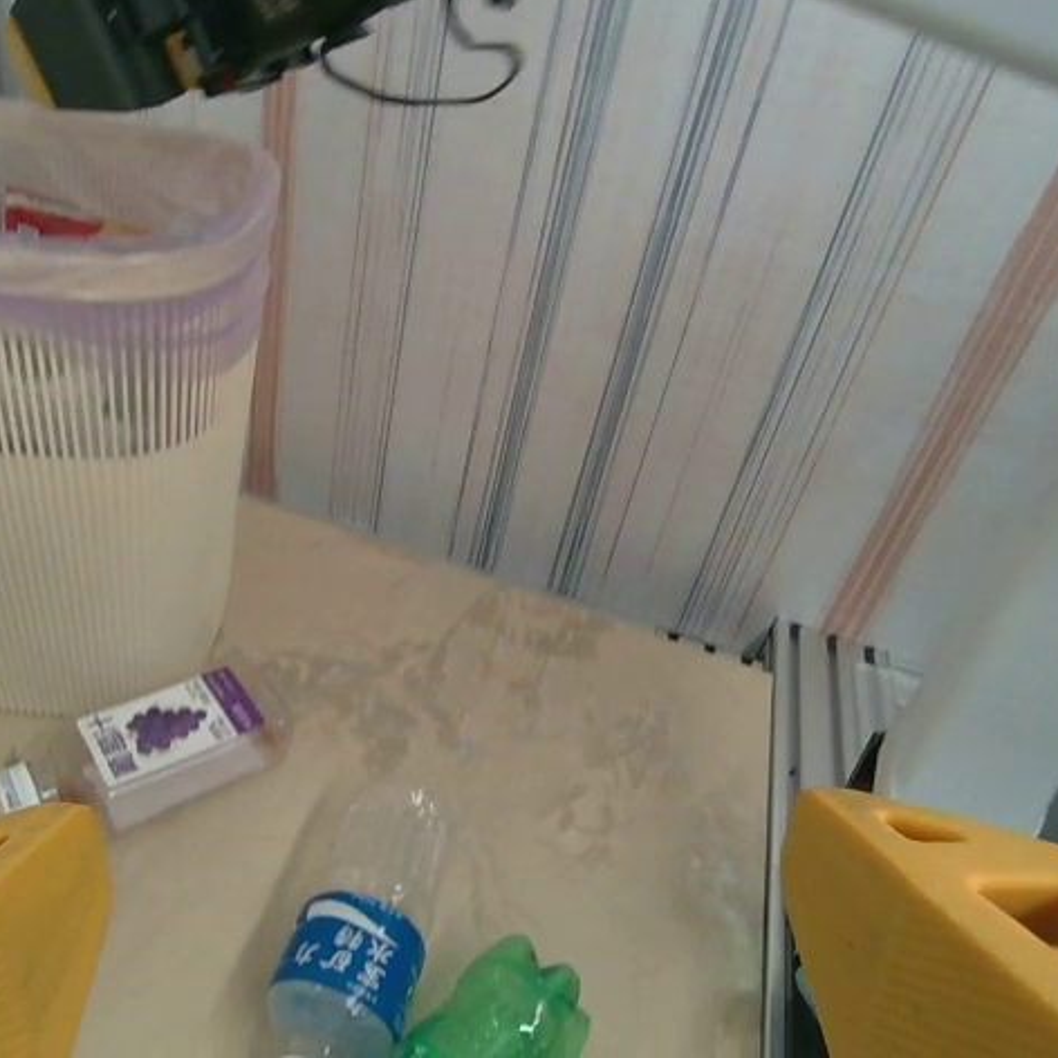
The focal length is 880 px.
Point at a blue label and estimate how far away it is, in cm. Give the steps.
Pixel: (357, 947)
Edges: (296, 926), (415, 983)
Span in the image = √((415 − 296)² + (983 − 926)²) = 132 px
Real span ≈ 5.9 cm
Depth = focal length × real span / span in the image = 880 × 5.9 / 132 = 39.3 cm
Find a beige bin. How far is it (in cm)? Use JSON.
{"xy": [19, 413], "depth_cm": 40.6}
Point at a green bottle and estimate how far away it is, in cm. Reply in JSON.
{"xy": [512, 1007], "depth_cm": 37.9}
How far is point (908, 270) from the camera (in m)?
0.56
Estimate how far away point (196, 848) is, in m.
0.48
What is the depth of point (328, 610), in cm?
65.1
